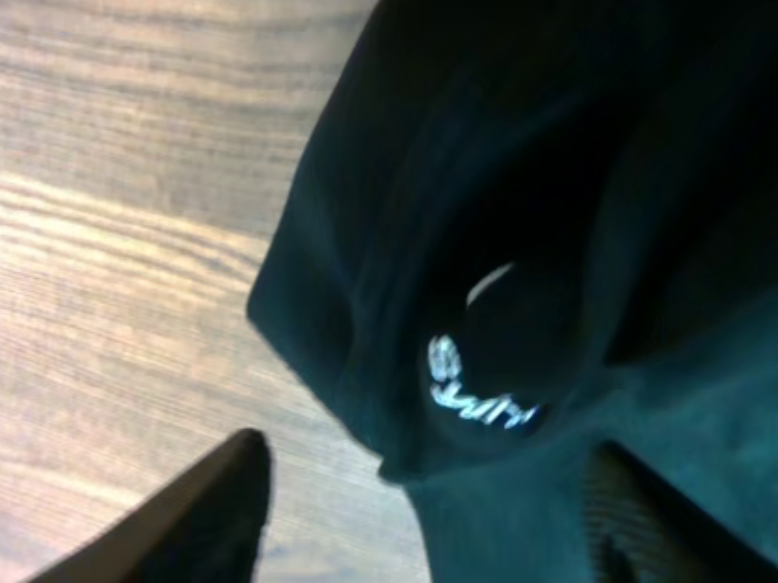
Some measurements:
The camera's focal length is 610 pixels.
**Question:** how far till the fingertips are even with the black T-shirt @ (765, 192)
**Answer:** approx. 0.051m

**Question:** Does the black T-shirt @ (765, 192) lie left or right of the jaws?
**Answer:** right

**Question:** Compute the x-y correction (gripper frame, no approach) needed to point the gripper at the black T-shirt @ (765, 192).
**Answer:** 0.073m right and 0.026m up

